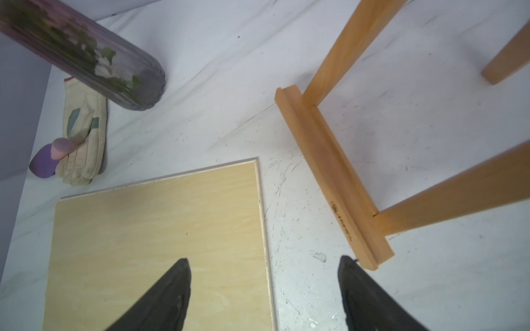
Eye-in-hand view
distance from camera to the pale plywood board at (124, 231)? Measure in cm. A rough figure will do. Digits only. 33
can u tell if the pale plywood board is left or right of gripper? left
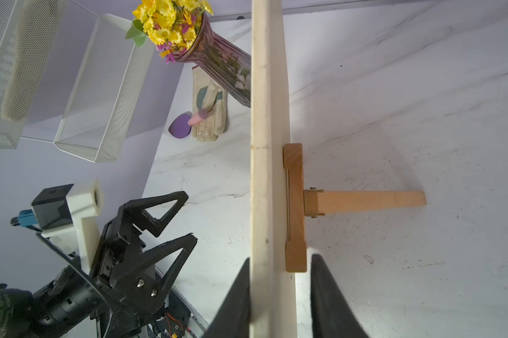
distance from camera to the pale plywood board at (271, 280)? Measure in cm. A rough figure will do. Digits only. 7
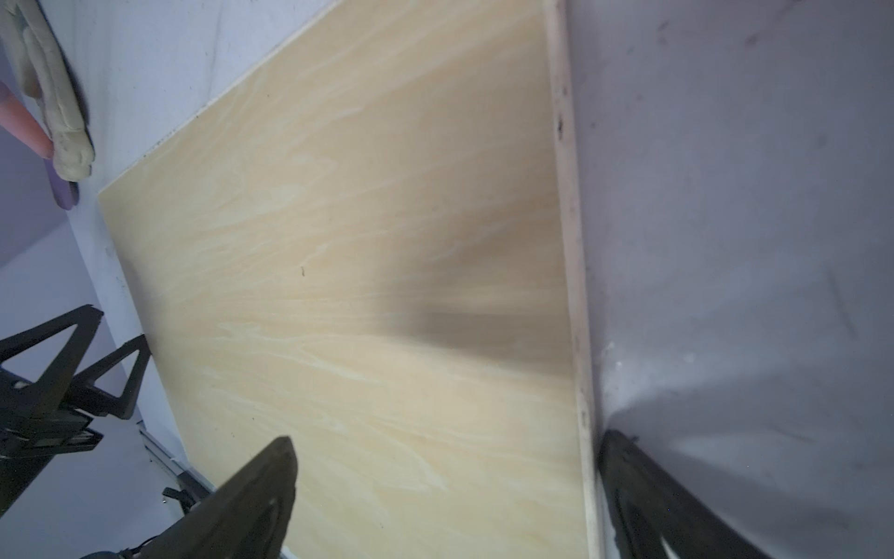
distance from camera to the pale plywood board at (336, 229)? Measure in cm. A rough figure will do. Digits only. 13
